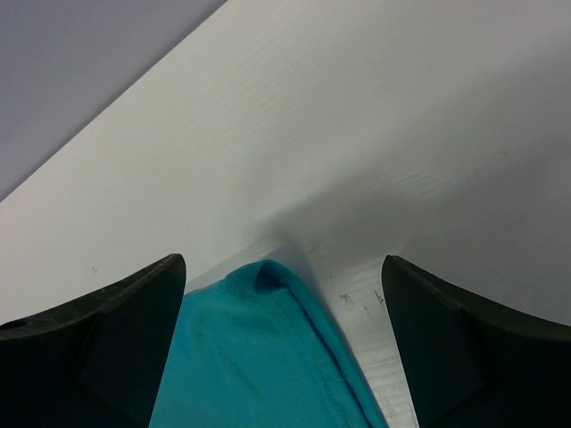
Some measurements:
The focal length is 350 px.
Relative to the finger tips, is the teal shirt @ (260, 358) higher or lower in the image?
Lower

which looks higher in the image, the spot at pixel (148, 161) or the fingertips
The spot at pixel (148, 161)

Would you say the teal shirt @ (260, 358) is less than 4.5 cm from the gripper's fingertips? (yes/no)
No

